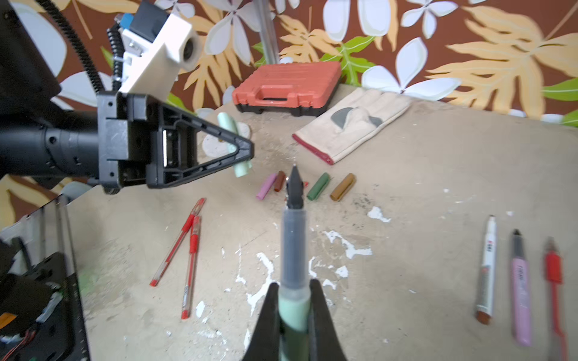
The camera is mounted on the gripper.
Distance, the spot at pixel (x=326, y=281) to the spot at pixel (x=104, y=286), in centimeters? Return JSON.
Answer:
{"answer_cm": 34.0}
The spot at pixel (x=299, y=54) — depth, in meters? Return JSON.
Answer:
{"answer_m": 0.685}
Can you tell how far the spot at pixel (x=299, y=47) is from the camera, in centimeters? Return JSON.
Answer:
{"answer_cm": 66.9}
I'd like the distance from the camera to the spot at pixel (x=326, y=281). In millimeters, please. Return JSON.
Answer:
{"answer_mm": 256}
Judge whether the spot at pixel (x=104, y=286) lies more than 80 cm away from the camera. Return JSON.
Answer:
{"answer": false}
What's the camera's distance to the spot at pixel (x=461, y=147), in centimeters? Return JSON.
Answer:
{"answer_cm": 35.3}
